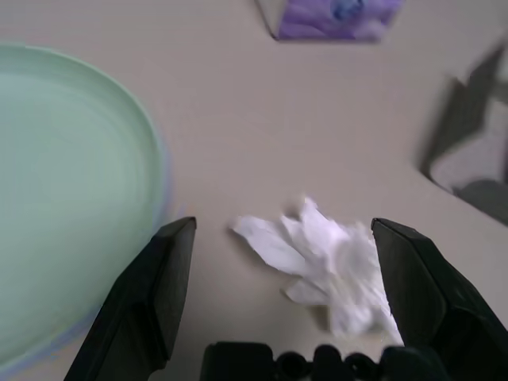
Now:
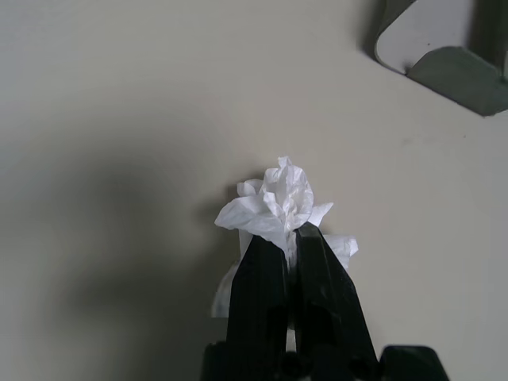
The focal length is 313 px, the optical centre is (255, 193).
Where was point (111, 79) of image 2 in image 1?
[254, 167]
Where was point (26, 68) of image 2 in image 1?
[207, 152]
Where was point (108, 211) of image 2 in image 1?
[239, 247]
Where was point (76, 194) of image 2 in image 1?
[222, 231]
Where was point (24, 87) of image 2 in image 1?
[204, 162]
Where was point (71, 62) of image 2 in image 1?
[232, 153]
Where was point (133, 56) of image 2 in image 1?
[269, 157]
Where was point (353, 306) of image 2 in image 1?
on the gripper
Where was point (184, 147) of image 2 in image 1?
[293, 218]
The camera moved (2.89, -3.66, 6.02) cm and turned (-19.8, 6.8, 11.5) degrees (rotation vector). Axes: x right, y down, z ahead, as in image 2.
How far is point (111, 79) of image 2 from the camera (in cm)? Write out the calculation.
In image 1: (254, 167)
Lens distortion: small
Without the rotation = (254, 167) rotated by (19.8, -6.8, -11.5) degrees = (197, 55)
Shift in x = 197 - 111 = 86 px
Pixels from centre = 197 - 255 = -58 px
Depth = (focal length · move right - pixels from centre · move ahead) / shift = (313 · 2.89 - (-58) · 6.02) / 86 = (904.57 - (-349.16)) / 86 = 1253.73 / 86 = 14.6 cm
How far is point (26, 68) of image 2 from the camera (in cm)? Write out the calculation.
In image 1: (207, 152)
Lens distortion: small
Without the rotation = (207, 152) rotated by (19.8, -6.8, -11.5) degrees = (140, 46)
Shift in x = 140 - 26 = 114 px
Pixels from centre = 140 - 255 = -115 px
Depth = (focal length · move right - pixels from centre · move ahead) / shift = (313 · 2.89 - (-115) · 6.02) / 114 = (904.57 - (-692.3)) / 114 = 1596.87 / 114 = 14.0 cm
